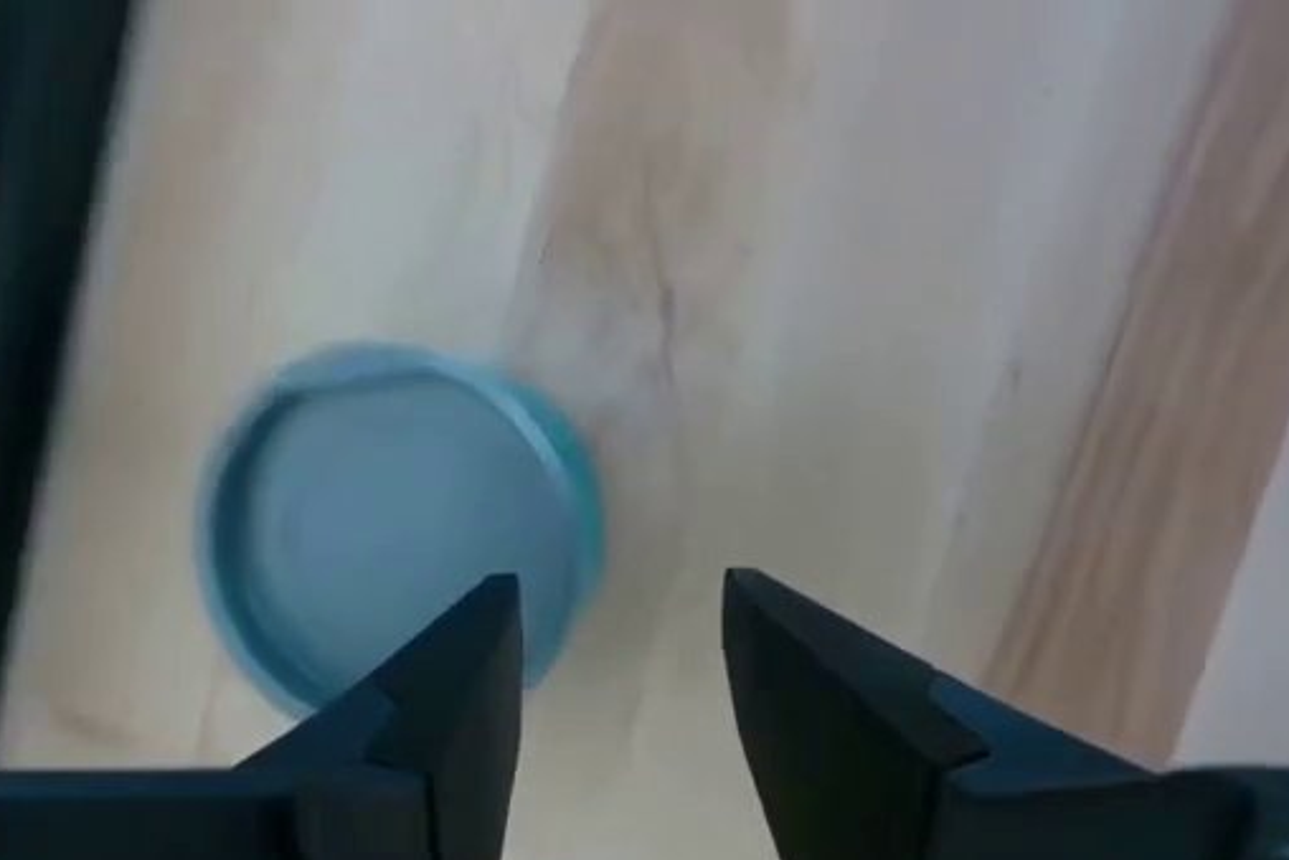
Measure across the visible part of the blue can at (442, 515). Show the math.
Actual size: about 7.1 cm
Edge pixels: (202, 548), (599, 495)
Apparent size = sqrt((599 - 202)^2 + (548 - 495)^2) = 401 px
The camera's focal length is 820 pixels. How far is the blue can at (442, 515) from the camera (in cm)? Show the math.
Distance = focal length * actual size / apparent size = 820 * 7.1 / 401 = 14.5 cm
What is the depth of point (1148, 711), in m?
0.138
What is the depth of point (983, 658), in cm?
14.3
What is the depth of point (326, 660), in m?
0.146
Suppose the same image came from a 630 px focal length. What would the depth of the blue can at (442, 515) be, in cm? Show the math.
Distance = focal length * actual size / apparent size = 630 * 7.1 / 401 = 11.2 cm
